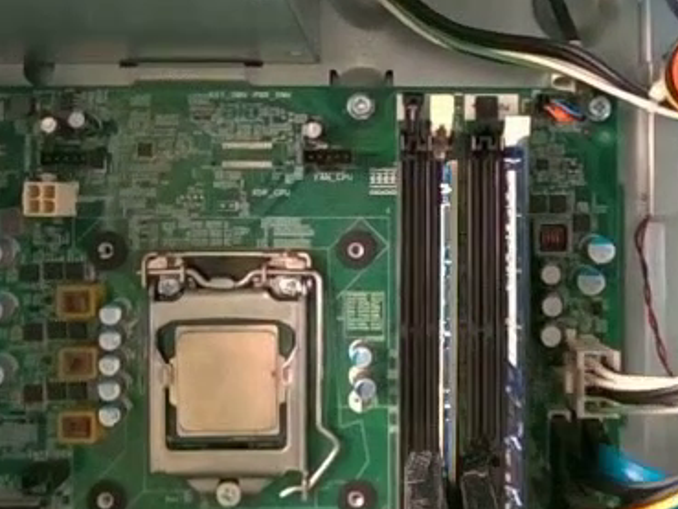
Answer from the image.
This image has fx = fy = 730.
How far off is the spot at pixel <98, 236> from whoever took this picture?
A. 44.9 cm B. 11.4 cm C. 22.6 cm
C
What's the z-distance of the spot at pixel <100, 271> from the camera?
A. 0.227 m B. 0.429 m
A
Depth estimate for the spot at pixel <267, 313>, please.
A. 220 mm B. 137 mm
A
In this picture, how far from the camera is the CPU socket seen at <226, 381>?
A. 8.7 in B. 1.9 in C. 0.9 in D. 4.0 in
A
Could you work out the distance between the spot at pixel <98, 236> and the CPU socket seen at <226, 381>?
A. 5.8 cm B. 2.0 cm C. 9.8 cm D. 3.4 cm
A
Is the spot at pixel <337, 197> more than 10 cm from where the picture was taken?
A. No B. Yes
B
